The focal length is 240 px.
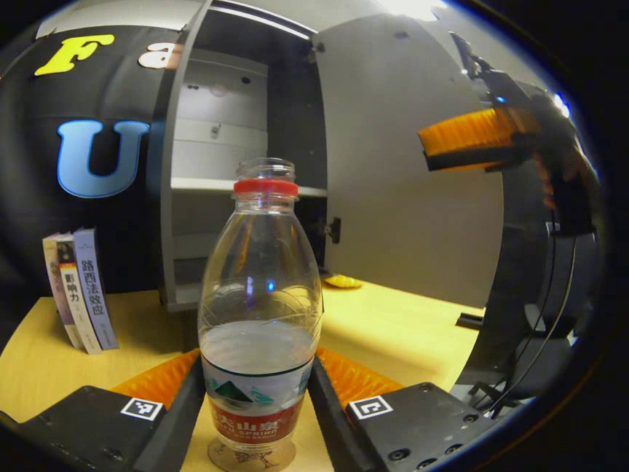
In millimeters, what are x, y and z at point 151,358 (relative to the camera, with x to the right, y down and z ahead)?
(-284, 265, 297)

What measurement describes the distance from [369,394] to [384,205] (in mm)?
391

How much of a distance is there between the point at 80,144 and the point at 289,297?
0.81m

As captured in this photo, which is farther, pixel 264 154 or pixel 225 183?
pixel 264 154

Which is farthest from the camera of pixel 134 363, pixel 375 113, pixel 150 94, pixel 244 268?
pixel 150 94

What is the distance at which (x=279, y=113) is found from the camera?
0.64m

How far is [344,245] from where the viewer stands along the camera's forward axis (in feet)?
1.65

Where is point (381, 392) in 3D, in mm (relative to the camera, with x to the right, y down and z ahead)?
(38, 82, 85)

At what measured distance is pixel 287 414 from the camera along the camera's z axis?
0.328 feet

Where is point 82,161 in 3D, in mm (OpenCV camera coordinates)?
(-663, -272, 397)

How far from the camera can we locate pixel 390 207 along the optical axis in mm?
421

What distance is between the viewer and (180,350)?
13.74 inches

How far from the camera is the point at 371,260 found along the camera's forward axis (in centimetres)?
45.5

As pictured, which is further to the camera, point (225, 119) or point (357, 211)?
point (225, 119)

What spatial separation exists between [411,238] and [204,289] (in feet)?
1.23

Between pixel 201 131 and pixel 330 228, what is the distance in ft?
1.56

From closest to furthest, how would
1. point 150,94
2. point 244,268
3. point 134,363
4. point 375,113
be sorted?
point 244,268
point 134,363
point 375,113
point 150,94

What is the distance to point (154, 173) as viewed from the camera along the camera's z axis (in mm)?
324

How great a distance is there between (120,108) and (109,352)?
0.82 metres

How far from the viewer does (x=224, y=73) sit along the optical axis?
1.847ft

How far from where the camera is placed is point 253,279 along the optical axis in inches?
3.68

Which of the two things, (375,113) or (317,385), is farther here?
(375,113)

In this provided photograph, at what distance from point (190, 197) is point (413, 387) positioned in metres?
0.60
